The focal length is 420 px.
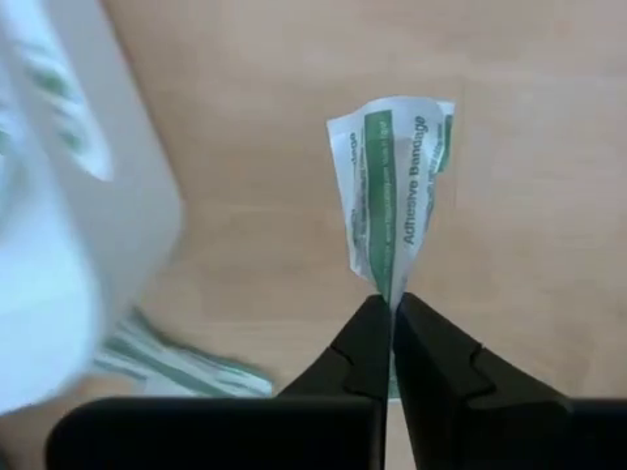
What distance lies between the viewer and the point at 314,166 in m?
0.16

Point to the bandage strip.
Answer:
(383, 283)

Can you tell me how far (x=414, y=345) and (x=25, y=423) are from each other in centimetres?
18.9

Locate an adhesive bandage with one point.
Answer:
(393, 183)

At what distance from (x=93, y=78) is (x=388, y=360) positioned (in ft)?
0.45

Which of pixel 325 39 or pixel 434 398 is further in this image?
pixel 325 39

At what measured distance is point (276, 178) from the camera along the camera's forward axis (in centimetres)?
16.2

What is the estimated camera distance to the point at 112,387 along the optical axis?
0.603 ft

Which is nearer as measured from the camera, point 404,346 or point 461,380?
point 461,380

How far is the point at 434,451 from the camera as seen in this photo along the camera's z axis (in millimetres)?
68

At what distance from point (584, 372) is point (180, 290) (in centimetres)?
17.9

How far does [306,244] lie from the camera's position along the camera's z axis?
0.17 metres

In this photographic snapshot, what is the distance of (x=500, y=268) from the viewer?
168 millimetres

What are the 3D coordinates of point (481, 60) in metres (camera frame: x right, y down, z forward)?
(0.062, -0.064, 0.150)

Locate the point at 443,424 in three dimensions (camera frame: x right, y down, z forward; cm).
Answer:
(2.0, 2.9, 6.3)

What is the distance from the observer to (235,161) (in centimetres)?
16.1

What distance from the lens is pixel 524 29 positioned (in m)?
0.15

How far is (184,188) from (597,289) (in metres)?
0.17

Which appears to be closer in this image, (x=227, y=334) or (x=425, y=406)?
(x=425, y=406)
